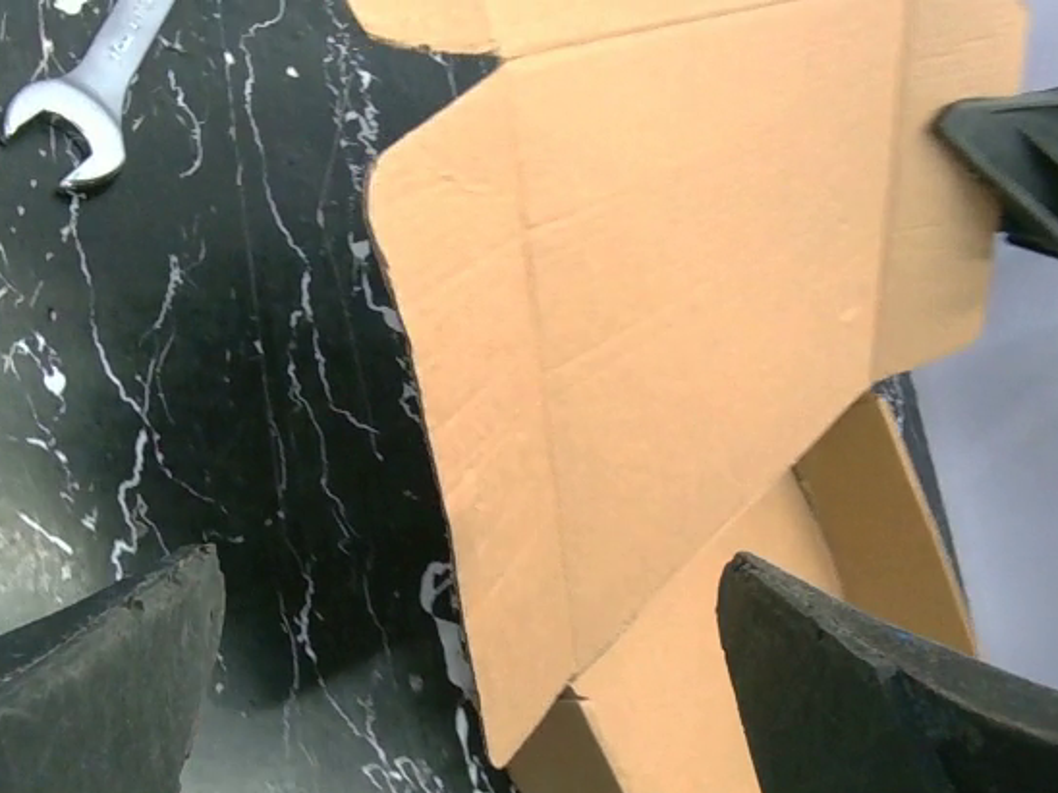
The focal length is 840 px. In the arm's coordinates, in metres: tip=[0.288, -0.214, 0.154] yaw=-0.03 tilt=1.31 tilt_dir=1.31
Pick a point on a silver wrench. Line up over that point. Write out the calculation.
Silver wrench: pixel (78, 97)
Going straight down, the gripper lands at: (166, 647)
Error right in the image ~ -0.056 m
Error up in the image ~ 0.163 m
Image right, in the arm's axes = (cos(yaw), sin(yaw)) = (cos(-0.03), sin(-0.03)) = (1.000, -0.030)
Image up, in the arm's axes = (-sin(yaw), cos(yaw)) = (0.030, 1.000)
Move = error right * image right + error up * image up = -0.056 * (1.000, -0.030) + 0.163 * (0.030, 1.000) = (-0.051, 0.165) m
New position = tip + move = (0.288, -0.214) + (-0.051, 0.165) = (0.237, -0.049) m
Length of the move = sqrt((-0.051)**2 + 0.165**2) = 0.173 m
Lined up before moving (within 0.02 m)? 0.173 >= 0.02, so no
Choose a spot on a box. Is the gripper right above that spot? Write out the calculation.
Box: pixel (680, 220)
Going straight down, the gripper lands at: (166, 647)
Error right in the image ~ 0.090 m
Error up in the image ~ 0.124 m
Image right, in the arm's axes = (cos(yaw), sin(yaw)) = (cos(-0.03), sin(-0.03)) = (1.000, -0.030)
Image up, in the arm's axes = (-sin(yaw), cos(yaw)) = (0.030, 1.000)
Move = error right * image right + error up * image up = 0.090 * (1.000, -0.030) + 0.124 * (0.030, 1.000) = (0.094, 0.121) m
New position = tip + move = (0.288, -0.214) + (0.094, 0.121) = (0.382, -0.093) m
Length of the move = sqrt(0.094**2 + 0.121**2) = 0.153 m
Lined up (within 0.02 m)? 0.153 >= 0.02, so no
